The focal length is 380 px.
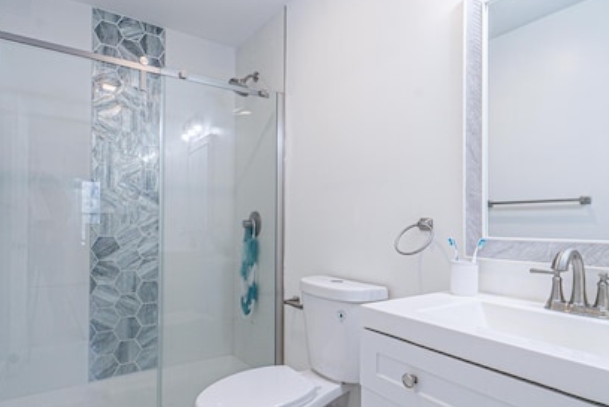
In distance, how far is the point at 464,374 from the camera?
785mm

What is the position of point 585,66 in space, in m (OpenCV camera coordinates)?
(0.80, -0.38, 1.11)

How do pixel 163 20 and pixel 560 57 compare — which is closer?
pixel 560 57

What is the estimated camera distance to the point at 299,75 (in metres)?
2.23

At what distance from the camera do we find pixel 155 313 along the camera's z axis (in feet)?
7.31

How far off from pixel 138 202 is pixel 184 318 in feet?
2.50

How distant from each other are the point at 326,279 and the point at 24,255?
5.36 feet

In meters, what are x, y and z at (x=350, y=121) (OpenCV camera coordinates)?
(0.21, -0.38, 1.82)

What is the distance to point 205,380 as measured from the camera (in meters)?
2.20

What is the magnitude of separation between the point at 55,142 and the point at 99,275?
0.80m

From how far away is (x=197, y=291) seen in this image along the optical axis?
7.67 feet

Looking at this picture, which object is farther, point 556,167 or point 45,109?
point 45,109

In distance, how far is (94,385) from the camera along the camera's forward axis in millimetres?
2141

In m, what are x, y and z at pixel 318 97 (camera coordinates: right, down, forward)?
(0.07, -0.55, 2.06)

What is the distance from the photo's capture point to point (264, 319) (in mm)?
2369

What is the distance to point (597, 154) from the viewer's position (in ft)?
3.49

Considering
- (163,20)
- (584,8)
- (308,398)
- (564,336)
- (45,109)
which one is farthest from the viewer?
(163,20)

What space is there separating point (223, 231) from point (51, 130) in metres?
1.11

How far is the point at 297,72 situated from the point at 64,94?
1.34 m

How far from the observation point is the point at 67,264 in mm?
2186

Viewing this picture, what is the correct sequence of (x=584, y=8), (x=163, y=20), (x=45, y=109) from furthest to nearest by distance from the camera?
(x=163, y=20), (x=45, y=109), (x=584, y=8)

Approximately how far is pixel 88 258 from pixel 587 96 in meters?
2.46

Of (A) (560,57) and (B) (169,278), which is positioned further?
(B) (169,278)
